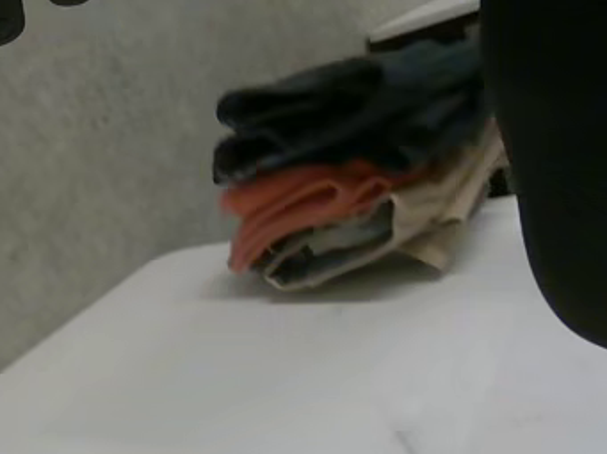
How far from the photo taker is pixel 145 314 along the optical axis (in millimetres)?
774

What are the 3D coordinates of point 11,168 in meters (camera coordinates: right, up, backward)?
(-0.348, 0.071, -0.796)

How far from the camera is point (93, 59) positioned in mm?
942

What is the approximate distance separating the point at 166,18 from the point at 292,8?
0.442 meters

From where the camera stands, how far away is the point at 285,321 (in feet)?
2.095

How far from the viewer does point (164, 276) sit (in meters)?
0.886

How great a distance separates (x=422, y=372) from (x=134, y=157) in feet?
2.064

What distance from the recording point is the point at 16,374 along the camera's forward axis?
722mm

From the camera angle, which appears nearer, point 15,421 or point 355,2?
point 15,421

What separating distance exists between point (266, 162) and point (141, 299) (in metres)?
0.299

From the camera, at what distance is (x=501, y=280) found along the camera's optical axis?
1.933ft

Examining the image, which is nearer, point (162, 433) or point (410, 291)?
point (162, 433)

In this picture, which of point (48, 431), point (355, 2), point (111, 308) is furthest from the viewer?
point (355, 2)

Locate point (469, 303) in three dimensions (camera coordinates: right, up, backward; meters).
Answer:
(0.126, -0.060, -0.565)

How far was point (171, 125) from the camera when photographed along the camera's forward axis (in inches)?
42.30

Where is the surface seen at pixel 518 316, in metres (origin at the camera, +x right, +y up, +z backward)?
(0.152, -0.064, -0.525)

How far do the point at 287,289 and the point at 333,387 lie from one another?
209mm

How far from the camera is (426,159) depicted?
0.603m

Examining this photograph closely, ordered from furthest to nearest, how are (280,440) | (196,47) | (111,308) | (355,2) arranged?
(355,2), (196,47), (111,308), (280,440)

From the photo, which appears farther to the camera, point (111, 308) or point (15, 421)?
point (111, 308)

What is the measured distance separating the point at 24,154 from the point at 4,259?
0.439 ft

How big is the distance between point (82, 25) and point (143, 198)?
0.835ft

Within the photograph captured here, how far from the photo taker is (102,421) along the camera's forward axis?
0.554 meters
